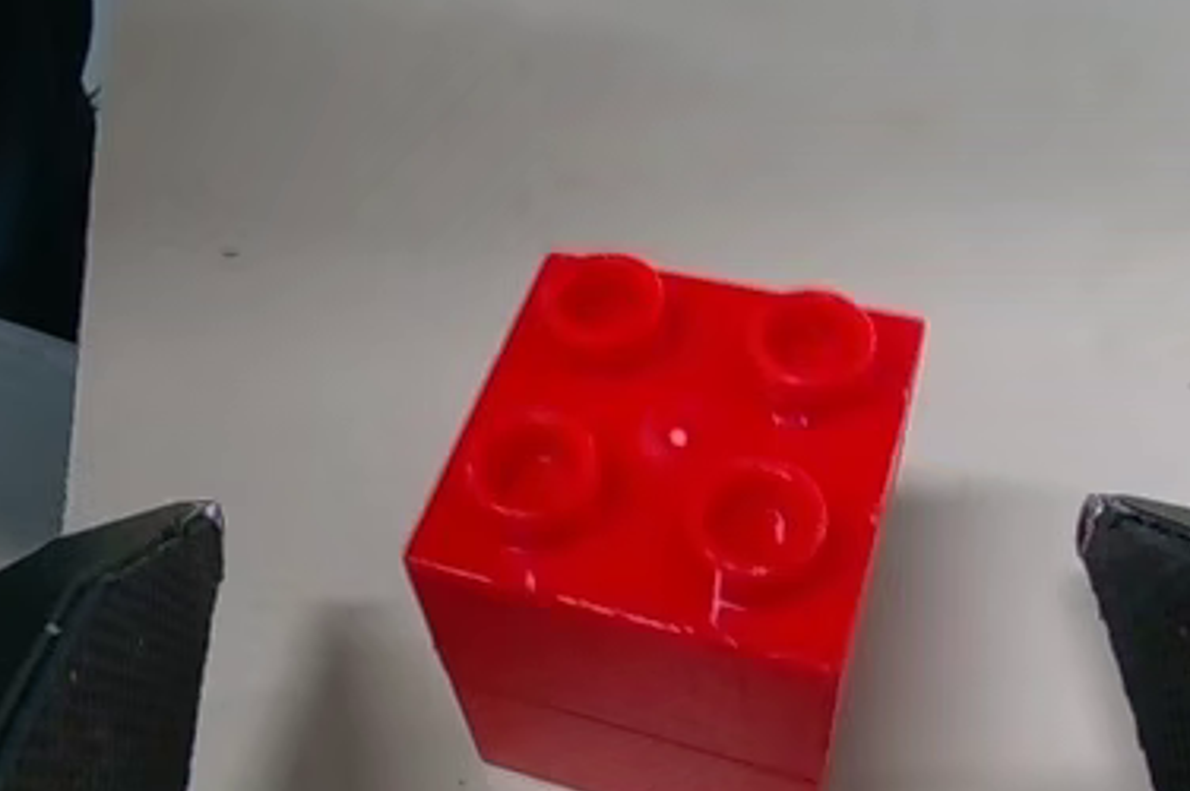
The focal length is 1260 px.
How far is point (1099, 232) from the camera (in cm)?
13.9
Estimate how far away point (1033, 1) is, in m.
0.164
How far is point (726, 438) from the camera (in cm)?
8.7
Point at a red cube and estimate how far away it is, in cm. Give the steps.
Location: (637, 555)
Edges: (435, 495), (865, 585)
Span in the image = √((865 − 435)² + (585 − 495)²) = 439 px
True span ≈ 2.9 cm
Depth = focal length × true span ÷ span in the image = 1260 × 2.9 ÷ 439 = 8.3 cm
